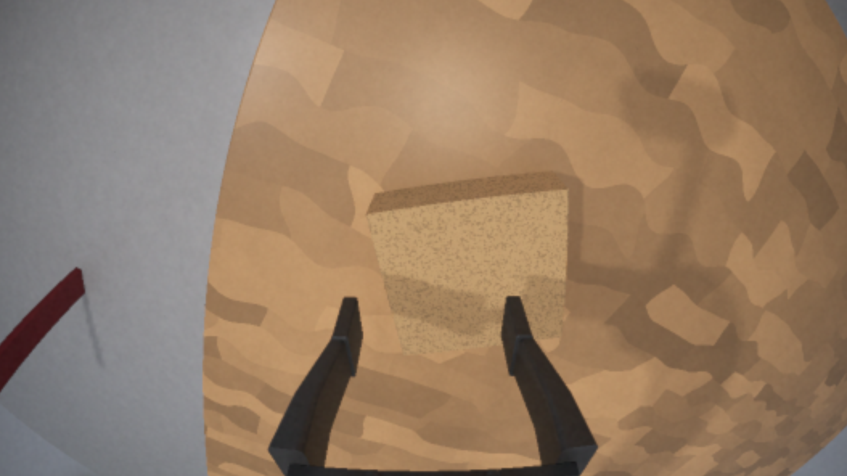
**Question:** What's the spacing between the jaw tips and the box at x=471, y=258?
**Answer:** 1.4 inches

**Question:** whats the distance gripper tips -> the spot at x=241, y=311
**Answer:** 5.8 inches

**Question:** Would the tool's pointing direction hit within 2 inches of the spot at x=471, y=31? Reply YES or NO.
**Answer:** NO

